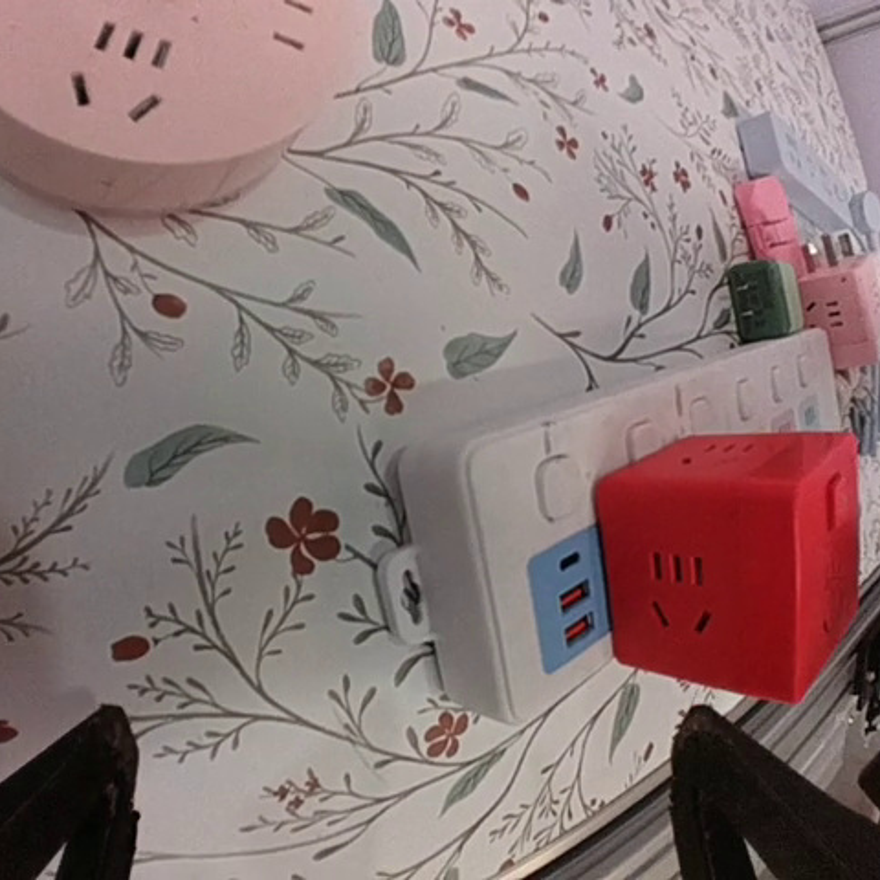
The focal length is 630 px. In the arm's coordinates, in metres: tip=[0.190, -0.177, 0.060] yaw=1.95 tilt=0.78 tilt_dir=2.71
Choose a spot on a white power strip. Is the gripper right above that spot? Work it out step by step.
White power strip: at (505, 560)
Going straight down, the gripper lands at: (259, 664)
Gap right in the image ≈ 0.050 m
Gap up in the image ≈ 0.025 m
Image right, in the arm's axes = (cos(yaw), sin(yaw)) = (cos(1.95), sin(1.95)) = (-0.370, 0.929)
Image up, in the arm's axes = (-sin(yaw), cos(yaw)) = (-0.929, -0.370)
Move = gap right * image right + gap up * image up = 0.050 * (-0.370, 0.929) + 0.025 * (-0.929, -0.370) = (-0.042, 0.037) m
Target = tip + move = (0.190, -0.177) + (-0.042, 0.037) = (0.148, -0.140) m
Distance to move = sqrt((-0.042)^2 + 0.037^2) = 0.056 m
Lined up (within 0.02 m)? 0.056 >= 0.02, so no
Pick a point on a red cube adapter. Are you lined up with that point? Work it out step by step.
Red cube adapter: at (728, 532)
Going straight down, the gripper lands at: (259, 664)
Gap right in the image ≈ 0.085 m
Gap up in the image ≈ 0.032 m
Image right, in the arm's axes = (cos(yaw), sin(yaw)) = (cos(1.95), sin(1.95)) = (-0.370, 0.929)
Image up, in the arm's axes = (-sin(yaw), cos(yaw)) = (-0.929, -0.370)
Move = gap right * image right + gap up * image up = 0.085 * (-0.370, 0.929) + 0.032 * (-0.929, -0.370) = (-0.061, 0.067) m
Target = tip + move = (0.190, -0.177) + (-0.061, 0.067) = (0.129, -0.110) m
Distance to move = sqrt((-0.061)^2 + 0.067^2) = 0.091 m
Lined up (within 0.02 m)? 0.091 >= 0.02, so no
